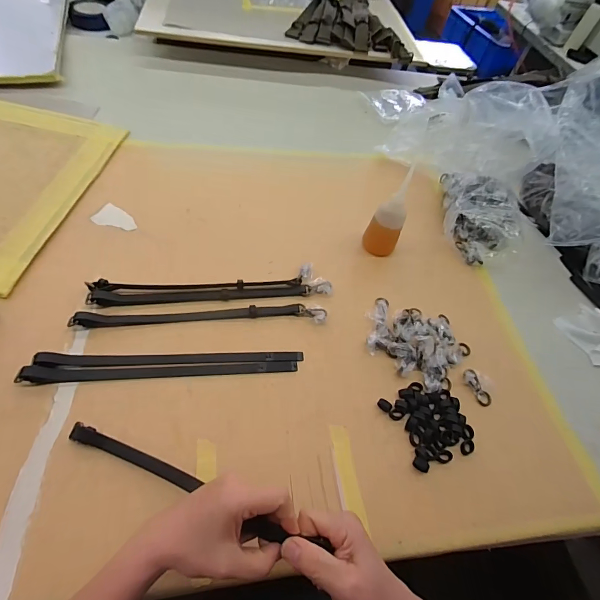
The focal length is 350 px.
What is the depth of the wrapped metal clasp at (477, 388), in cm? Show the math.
Edge pixels: (465, 369), (490, 404)
Actual span: about 6.6 cm
Apparent span = sqrt((490 - 465)^2 + (404 - 369)^2) = 43 px
Distance = focal length * actual span / apparent span = 350 * 6.6 / 43 = 53.7 cm
